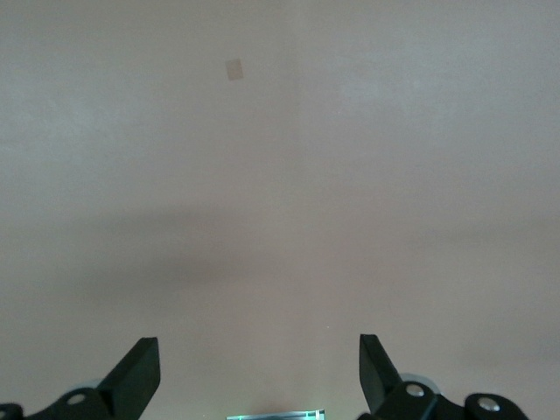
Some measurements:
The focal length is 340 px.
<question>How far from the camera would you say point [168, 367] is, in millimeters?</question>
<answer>approximately 646 mm</answer>
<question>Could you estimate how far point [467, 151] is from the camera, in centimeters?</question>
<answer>approximately 55.8 cm</answer>
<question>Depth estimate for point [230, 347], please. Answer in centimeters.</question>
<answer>approximately 63.8 cm</answer>
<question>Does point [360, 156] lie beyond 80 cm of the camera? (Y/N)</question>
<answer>N</answer>
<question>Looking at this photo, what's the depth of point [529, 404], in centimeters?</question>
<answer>approximately 66.9 cm</answer>
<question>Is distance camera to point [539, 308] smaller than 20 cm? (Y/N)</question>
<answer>N</answer>
